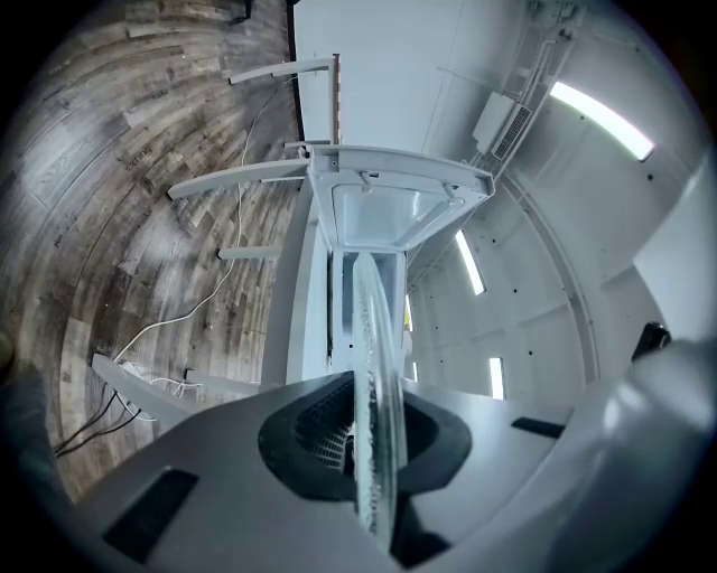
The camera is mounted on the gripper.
**Question:** Which is closer to the camera if you compare point (309, 229) and point (252, 282)? Reply in plain English.
**Answer:** Between point (309, 229) and point (252, 282), the one more in the foreground is point (309, 229).

**Question:** Going by depth from the camera, is point (427, 387) the nearer one relative to the microwave @ (385, 213)?
**Answer:** Yes.

**Question:** Roughly how far is point (427, 387) from the microwave @ (385, 213) in the actual scene? Roughly is fine. Reply in plain English.
**Answer:** In the real scene, point (427, 387) and the microwave @ (385, 213) are separated by 1 ft, point to point.

**Question:** If I'm looking through this camera, how far away is point (271, 222)? Roughly is fine. Reply in plain English.
**Answer:** Point (271, 222) appears at a camera distance of 5 ft.

**Question:** Can you tell if point (403, 138) is closer to the camera than point (436, 336)?
**Answer:** Yes.

**Question:** In the actual world, point (500, 284) is how far from point (252, 282)? Roughly is fine. Reply in plain English.
**Answer:** The straight-line distance between point (500, 284) and point (252, 282) is 12 ft.

**Question:** Please tell me the depth of point (500, 284) as seen from the camera. Roughly is fine. Reply in plain English.
**Answer:** From where the picture was taken, point (500, 284) is about 8 ft away.

**Question:** Q: distance between point (436, 336) and point (271, 222)? Roughly is fine. Reply in plain English.
**Answer:** Between point (436, 336) and point (271, 222), the distance is 15 ft.

